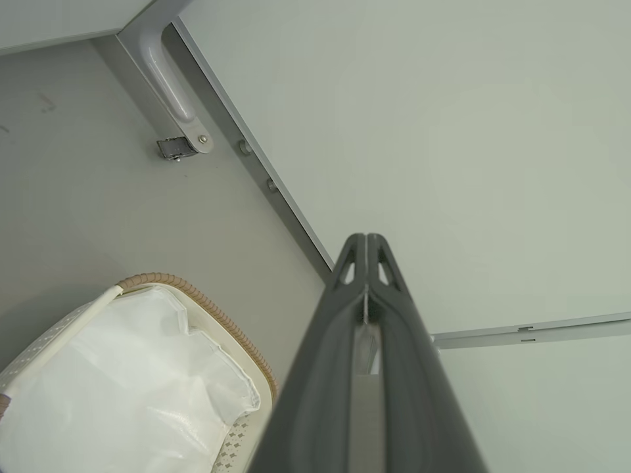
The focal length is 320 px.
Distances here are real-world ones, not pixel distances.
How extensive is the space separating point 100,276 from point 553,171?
2.410 ft

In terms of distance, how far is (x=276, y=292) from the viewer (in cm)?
75.2

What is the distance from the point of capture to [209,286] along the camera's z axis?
2.003ft

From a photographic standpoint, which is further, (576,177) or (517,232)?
(517,232)

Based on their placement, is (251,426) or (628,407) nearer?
(251,426)

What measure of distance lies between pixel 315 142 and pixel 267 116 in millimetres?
107

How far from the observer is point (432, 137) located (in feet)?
1.803

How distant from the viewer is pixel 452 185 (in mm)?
594

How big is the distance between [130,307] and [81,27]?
347 millimetres

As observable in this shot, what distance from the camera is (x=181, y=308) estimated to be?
0.422 meters

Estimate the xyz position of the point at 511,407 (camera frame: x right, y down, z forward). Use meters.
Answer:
(0.649, 0.572, 0.989)

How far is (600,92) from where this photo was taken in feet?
1.345

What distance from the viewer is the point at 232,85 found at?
2.021 feet

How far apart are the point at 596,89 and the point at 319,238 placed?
0.597 meters

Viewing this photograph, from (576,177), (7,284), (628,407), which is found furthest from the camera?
(628,407)

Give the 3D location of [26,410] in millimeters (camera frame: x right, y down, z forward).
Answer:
(-260, 157, 311)

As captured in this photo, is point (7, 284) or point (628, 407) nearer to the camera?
point (7, 284)

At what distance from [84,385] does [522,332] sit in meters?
0.905

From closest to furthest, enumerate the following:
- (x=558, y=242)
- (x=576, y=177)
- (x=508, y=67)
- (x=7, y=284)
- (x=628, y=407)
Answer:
(x=7, y=284) → (x=508, y=67) → (x=576, y=177) → (x=558, y=242) → (x=628, y=407)

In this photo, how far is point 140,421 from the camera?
413mm

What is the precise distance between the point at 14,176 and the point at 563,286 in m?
0.975

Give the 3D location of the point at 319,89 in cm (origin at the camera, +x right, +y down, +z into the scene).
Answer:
(0.8, -26.4, 56.5)

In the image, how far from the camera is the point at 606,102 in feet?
1.358
